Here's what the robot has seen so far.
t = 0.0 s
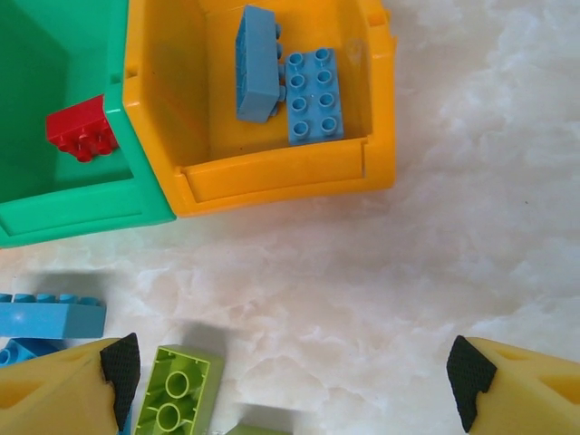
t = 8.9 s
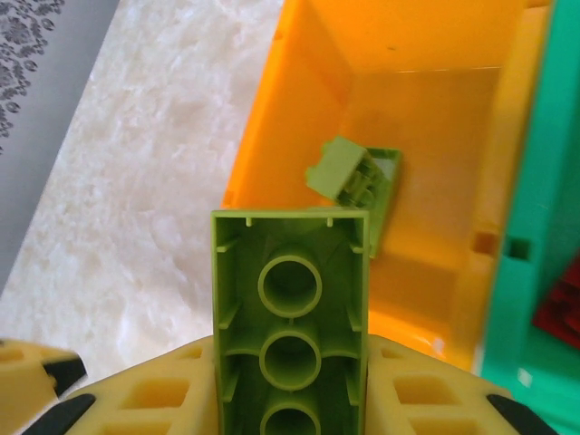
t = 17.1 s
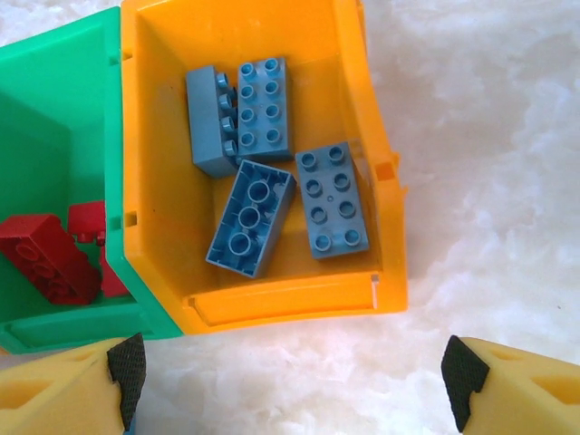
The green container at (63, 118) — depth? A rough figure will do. About 272 millimetres from the camera.
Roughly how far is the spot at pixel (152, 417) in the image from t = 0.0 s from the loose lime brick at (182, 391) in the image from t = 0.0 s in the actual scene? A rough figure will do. Straight line: 22 millimetres.
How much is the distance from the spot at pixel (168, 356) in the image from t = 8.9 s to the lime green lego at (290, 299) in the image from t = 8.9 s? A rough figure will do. Somewhere around 30 millimetres.
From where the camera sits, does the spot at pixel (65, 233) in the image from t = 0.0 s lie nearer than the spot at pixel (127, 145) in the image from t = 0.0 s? no
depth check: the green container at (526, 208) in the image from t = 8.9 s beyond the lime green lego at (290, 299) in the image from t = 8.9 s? yes
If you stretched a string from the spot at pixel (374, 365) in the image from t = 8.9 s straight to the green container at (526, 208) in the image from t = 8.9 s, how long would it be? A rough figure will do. Roughly 74 millimetres.
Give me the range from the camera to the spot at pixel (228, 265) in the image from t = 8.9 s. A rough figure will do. It's about 81 millimetres away.
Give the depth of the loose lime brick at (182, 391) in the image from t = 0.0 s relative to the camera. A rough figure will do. The camera is 186 millimetres from the loose lime brick at (182, 391) in the image from t = 0.0 s.
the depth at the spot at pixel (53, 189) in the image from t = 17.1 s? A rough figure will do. Somewhere near 260 millimetres.
